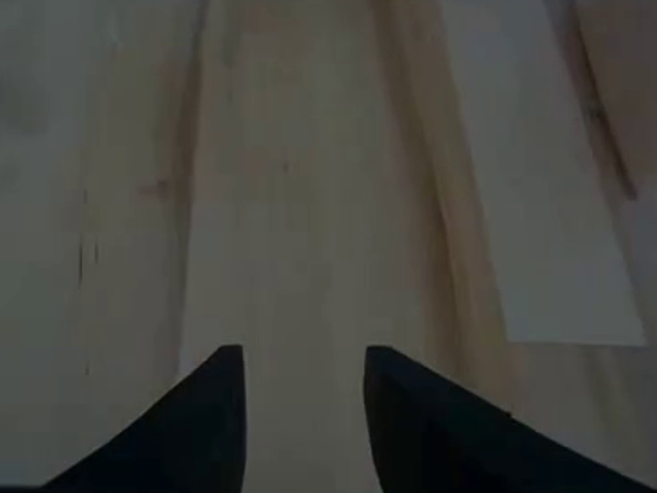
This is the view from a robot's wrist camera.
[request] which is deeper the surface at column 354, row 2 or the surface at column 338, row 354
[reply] The surface at column 354, row 2
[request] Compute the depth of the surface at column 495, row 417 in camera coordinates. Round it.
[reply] 3 in
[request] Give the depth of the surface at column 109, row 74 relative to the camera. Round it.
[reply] 8 in
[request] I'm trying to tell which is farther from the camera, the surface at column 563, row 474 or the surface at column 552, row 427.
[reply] The surface at column 552, row 427
